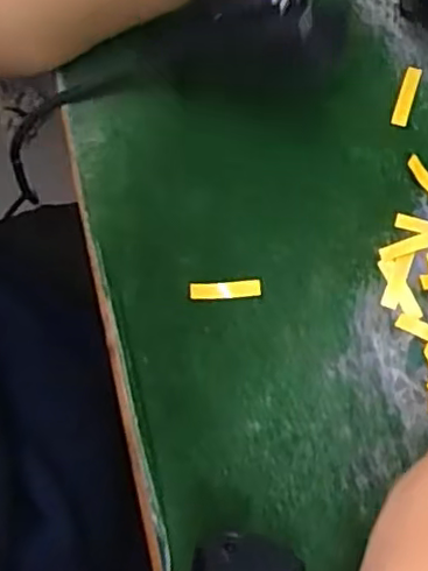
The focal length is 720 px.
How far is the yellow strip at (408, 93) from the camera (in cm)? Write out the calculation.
Edge pixels: (415, 67), (397, 126)
Actual span: about 2.8 cm
Apparent span = sqrt((415 - 397)^2 + (126 - 67)^2) = 62 px
Depth = focal length * actual span / apparent span = 720 * 2.8 / 62 = 32.5 cm
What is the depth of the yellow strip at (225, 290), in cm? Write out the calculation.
Edge pixels: (188, 293), (261, 287)
Actual span: about 3.1 cm
Apparent span = sqrt((261 - 188)^2 + (293 - 287)^2) = 73 px
Depth = focal length * actual span / apparent span = 720 * 3.1 / 73 = 30.6 cm
